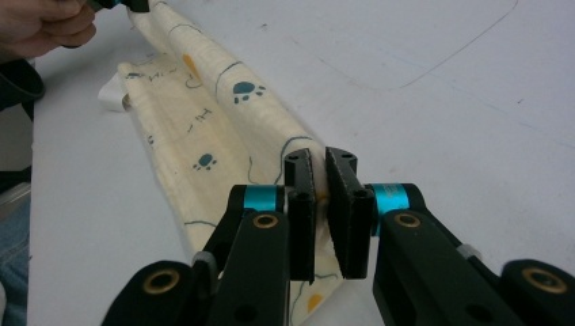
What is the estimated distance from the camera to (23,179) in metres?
1.302

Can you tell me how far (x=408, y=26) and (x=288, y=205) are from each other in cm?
21.8

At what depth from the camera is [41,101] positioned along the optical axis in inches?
13.67

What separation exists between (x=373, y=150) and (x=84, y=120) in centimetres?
28.2

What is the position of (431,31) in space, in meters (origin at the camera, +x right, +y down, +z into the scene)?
(0.109, -0.099, 0.221)

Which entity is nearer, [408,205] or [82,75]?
[408,205]

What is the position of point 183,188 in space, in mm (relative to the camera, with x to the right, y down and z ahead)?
(-71, 17, 201)

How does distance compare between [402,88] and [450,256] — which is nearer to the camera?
[450,256]

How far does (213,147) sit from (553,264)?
0.641 ft

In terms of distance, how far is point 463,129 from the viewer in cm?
16.7

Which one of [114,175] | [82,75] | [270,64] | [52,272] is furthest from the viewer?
[82,75]

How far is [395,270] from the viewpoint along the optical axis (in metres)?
0.064

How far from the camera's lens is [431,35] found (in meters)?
0.218

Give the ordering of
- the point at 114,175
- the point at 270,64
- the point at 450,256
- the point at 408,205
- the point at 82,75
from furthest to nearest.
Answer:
the point at 82,75 > the point at 270,64 > the point at 114,175 > the point at 408,205 > the point at 450,256

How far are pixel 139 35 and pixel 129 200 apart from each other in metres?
0.258

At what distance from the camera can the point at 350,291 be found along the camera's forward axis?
13.3cm

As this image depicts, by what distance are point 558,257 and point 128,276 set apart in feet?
0.708

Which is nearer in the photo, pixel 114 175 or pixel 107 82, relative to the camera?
pixel 114 175

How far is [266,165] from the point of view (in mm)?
174

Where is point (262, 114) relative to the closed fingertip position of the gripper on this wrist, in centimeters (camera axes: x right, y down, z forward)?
(-2.3, -3.3, 5.3)

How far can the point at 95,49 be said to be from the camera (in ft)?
1.277

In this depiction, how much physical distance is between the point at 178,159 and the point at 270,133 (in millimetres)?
94

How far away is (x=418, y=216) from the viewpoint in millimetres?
71

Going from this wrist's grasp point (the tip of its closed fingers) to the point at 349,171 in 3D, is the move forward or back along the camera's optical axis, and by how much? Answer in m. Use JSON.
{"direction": "back", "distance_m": 0.023}

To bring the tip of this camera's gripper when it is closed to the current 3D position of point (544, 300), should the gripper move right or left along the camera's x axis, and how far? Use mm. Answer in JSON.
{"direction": "right", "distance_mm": 34}

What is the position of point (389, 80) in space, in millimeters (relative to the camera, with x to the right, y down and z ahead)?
(71, -57, 205)

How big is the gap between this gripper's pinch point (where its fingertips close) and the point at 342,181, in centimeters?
2.9
